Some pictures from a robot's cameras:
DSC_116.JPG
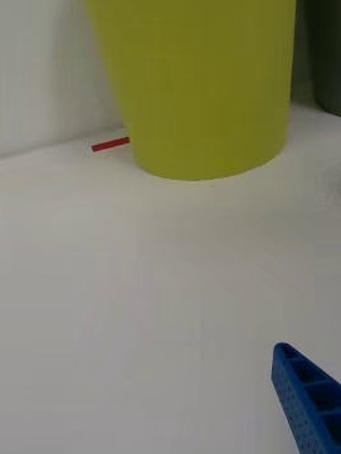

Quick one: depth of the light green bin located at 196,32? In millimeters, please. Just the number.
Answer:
380
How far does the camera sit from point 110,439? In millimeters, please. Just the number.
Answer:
238
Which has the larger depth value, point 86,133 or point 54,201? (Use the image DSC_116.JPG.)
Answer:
point 86,133
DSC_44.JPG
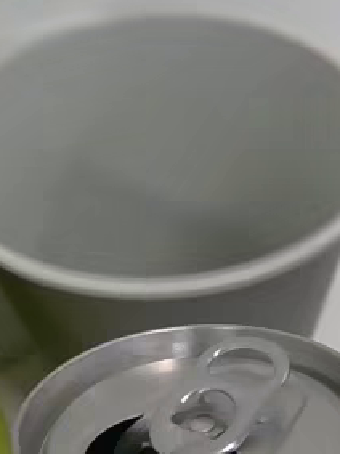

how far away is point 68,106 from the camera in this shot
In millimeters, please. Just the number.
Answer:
366
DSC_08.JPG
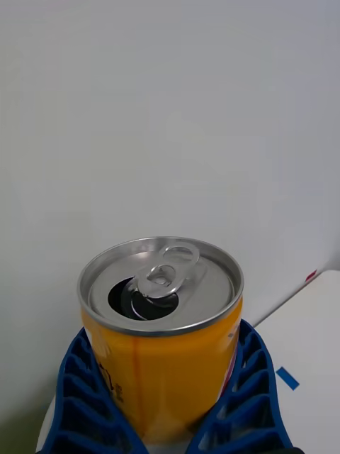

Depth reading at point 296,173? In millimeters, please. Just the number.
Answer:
363
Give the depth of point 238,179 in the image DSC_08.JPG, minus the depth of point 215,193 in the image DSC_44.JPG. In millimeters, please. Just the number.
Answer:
-108
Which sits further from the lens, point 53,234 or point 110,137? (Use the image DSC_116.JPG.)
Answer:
point 110,137
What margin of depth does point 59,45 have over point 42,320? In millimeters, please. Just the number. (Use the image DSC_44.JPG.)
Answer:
73
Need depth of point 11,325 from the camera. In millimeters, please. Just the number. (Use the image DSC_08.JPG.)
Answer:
216
